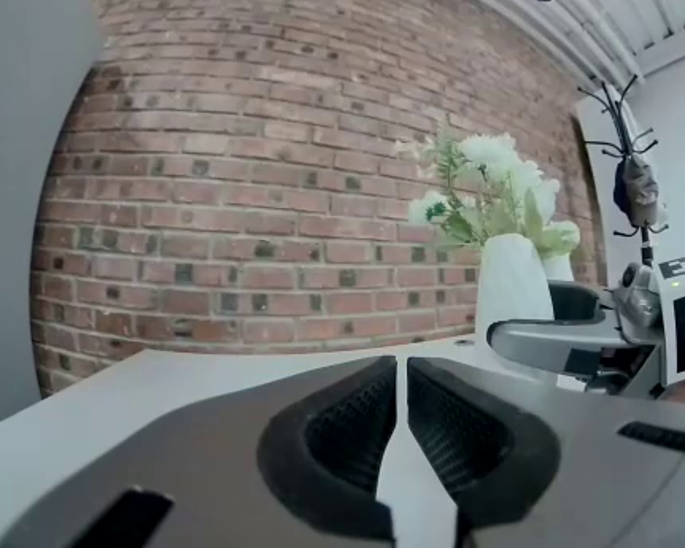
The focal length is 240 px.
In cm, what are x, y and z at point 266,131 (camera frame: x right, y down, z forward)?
(-19.6, -33.3, 51.8)

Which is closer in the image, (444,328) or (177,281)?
(177,281)

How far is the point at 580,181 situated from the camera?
827 millimetres

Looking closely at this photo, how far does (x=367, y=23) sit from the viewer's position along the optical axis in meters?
0.565

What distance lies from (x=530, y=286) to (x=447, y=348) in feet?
1.358

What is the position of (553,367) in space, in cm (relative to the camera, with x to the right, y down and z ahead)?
(13.2, 6.8, 11.6)

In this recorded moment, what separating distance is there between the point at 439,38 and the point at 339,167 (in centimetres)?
77.0

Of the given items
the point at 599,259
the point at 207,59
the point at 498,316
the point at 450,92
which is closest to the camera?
the point at 498,316

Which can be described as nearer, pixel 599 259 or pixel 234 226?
pixel 234 226

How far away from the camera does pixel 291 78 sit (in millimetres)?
525

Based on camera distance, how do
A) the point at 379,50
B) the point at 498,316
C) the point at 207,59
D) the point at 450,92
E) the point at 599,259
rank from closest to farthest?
1. the point at 498,316
2. the point at 207,59
3. the point at 379,50
4. the point at 450,92
5. the point at 599,259

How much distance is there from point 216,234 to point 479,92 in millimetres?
1011

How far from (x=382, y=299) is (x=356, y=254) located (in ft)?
0.408

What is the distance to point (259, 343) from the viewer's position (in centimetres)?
52.1

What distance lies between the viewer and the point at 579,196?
0.814 metres

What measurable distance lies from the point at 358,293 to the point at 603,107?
1662mm

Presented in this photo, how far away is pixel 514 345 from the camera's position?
13.1 cm

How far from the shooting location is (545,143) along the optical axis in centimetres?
75.8

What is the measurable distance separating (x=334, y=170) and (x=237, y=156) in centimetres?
22.9

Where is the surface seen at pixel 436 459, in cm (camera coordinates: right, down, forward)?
(3.3, 7.7, 8.2)

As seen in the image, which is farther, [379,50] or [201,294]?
[379,50]

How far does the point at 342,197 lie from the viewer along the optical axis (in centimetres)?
55.9

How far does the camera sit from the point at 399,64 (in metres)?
0.591
